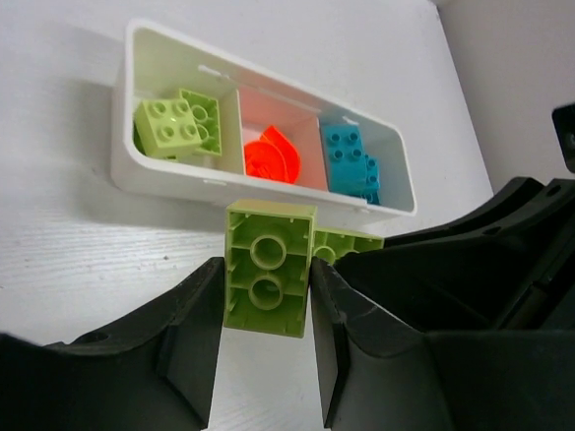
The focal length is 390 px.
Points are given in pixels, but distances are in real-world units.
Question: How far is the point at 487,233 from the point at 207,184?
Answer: 16.2 centimetres.

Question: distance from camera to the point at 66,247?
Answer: 22.6 centimetres.

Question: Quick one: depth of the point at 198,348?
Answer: 9.8 centimetres.

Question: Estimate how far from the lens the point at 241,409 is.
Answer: 26.8 centimetres.

